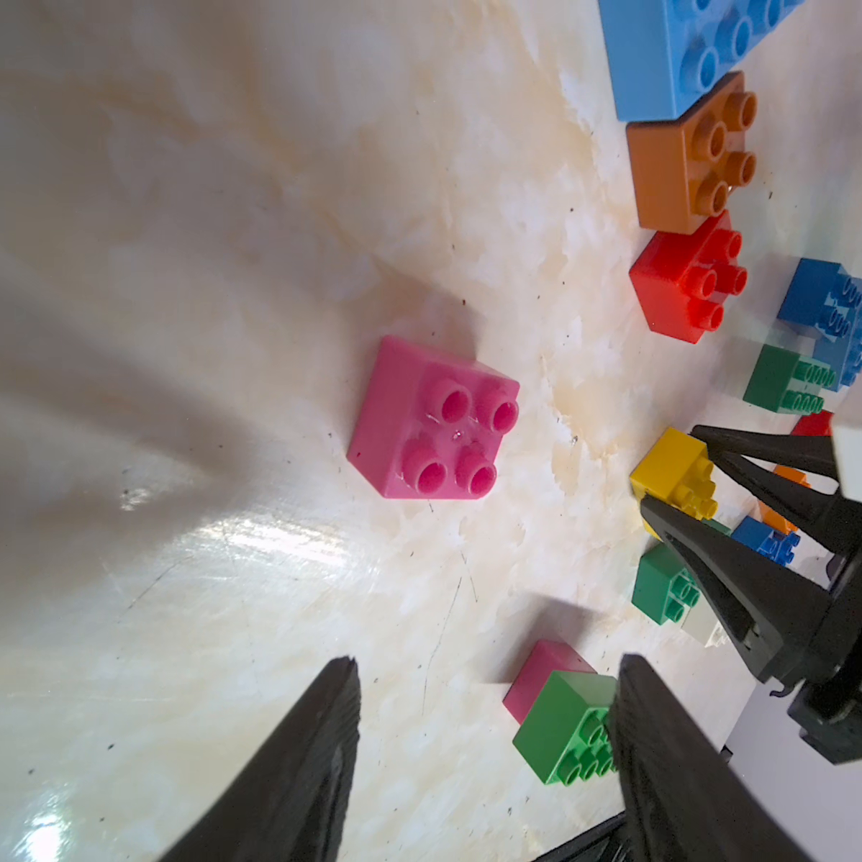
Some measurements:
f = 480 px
Reading this photo right to left, which comes first, the small pink brick @ (440, 411) or the yellow brick @ (670, 475)?
the yellow brick
Was the camera aimed too far right to have the yellow brick @ (670, 475) centred?
no
With a depth crop keeping only points closer than some threshold, which of the yellow brick @ (670, 475) or the small pink brick @ (440, 411) could be kept while the other is removed?
the small pink brick
Should the photographer's focus distance for the small pink brick @ (440, 411) be set farther or nearer compared with that for the yellow brick @ (670, 475)?
nearer
